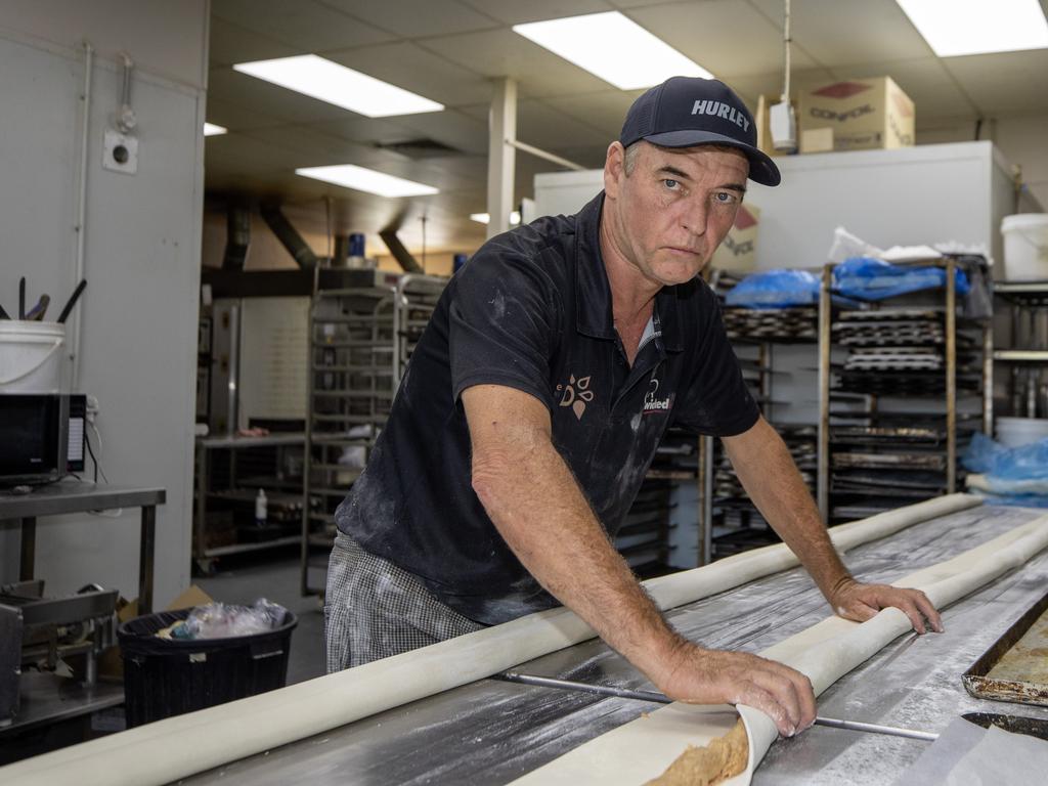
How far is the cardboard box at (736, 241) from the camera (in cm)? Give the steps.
Endpoints: (747, 203), (730, 273)
True size ≈ 35.0 cm
Apparent size = sqrt((747 - 730)^2 + (273 - 203)^2) = 72 px
Focal length ≈ 1040 px
Depth = focal length * true size / apparent size = 1040 * 35.0 / 72 = 505.6 cm
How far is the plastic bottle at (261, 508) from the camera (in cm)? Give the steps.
Endpoints: (260, 488), (260, 523)
True size ≈ 22.3 cm
Apparent size = 523 - 488 = 35 px
Depth = focal length * true size / apparent size = 1040 * 22.3 / 35 = 662.6 cm
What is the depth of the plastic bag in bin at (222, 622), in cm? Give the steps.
Endpoints: (158, 631), (285, 622)
True size ≈ 34.8 cm
Apparent size = sqrt((285 - 158)^2 + (631 - 622)^2) = 127 px
Depth = focal length * true size / apparent size = 1040 * 34.8 / 127 = 285.0 cm
